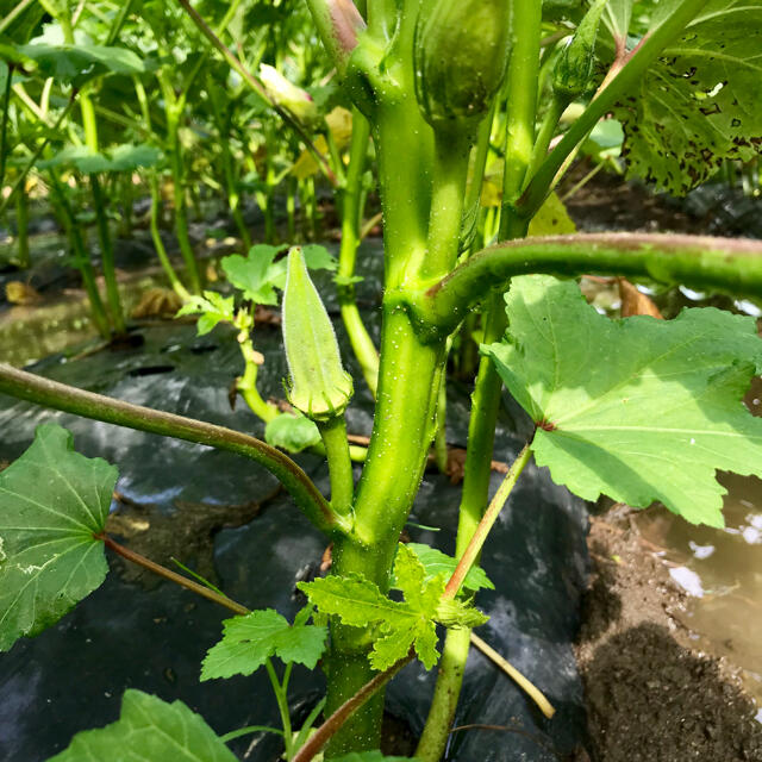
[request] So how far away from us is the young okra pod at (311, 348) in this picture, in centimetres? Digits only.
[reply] 31.0
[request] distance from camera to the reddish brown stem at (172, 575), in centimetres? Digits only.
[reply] 32.3
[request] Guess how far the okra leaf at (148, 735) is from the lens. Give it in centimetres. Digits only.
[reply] 26.2
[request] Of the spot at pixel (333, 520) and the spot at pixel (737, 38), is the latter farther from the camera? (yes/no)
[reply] Yes.
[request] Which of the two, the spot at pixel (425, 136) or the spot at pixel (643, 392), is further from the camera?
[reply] spot at pixel (643, 392)
